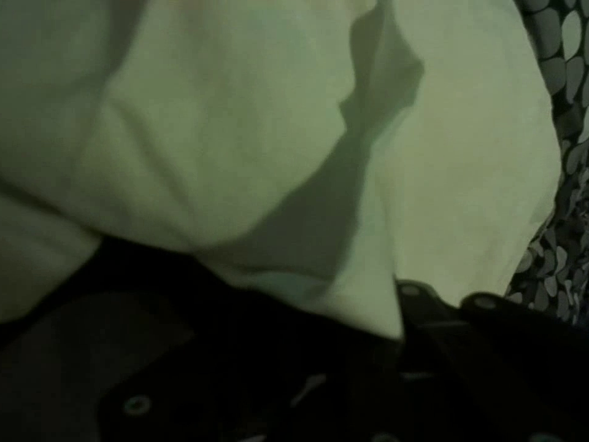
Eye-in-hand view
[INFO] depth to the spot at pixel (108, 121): 100 millimetres
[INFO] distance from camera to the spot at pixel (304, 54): 127 millimetres
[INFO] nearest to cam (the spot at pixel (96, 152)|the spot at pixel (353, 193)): The spot at pixel (96, 152)
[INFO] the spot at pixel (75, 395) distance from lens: 117 millimetres
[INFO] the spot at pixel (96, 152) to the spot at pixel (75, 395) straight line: 65 millimetres
